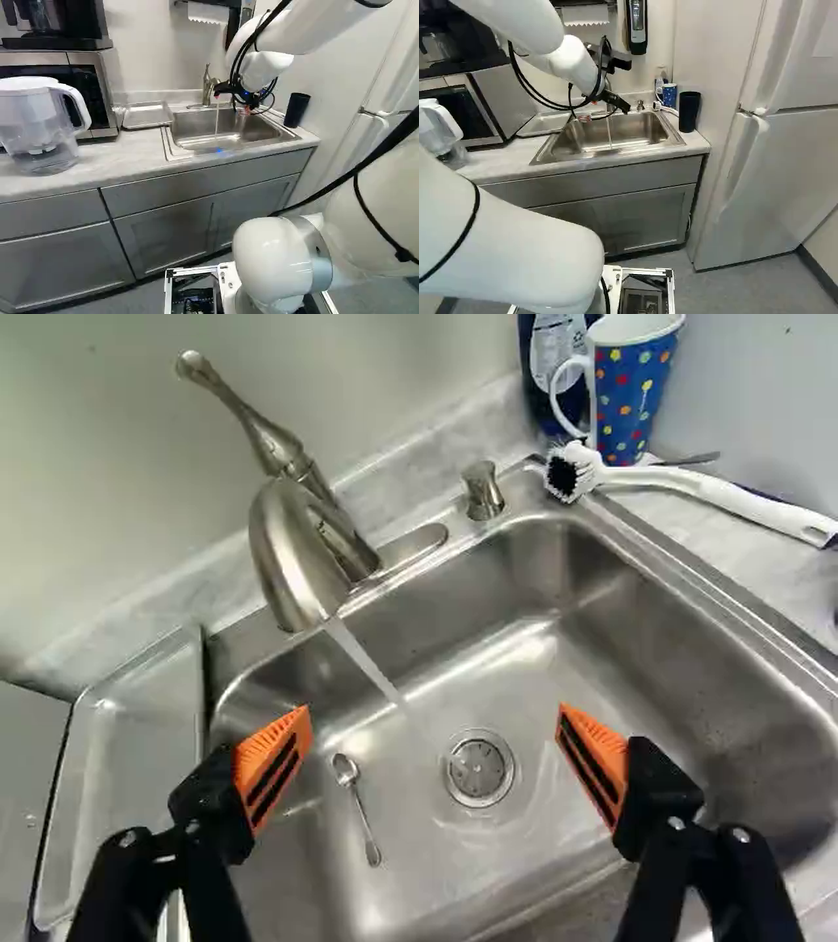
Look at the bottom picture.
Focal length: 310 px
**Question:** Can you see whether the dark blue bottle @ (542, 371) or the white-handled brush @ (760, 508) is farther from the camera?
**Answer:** the dark blue bottle

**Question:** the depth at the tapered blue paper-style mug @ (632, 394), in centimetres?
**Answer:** about 32.4 centimetres

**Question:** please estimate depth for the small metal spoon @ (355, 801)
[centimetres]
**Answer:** about 50.0 centimetres

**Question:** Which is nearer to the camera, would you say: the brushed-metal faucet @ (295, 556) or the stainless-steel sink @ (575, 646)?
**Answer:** the brushed-metal faucet

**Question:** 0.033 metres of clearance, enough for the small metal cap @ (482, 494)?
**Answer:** nope

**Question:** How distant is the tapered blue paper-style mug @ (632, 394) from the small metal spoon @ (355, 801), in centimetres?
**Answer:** about 64.3 centimetres

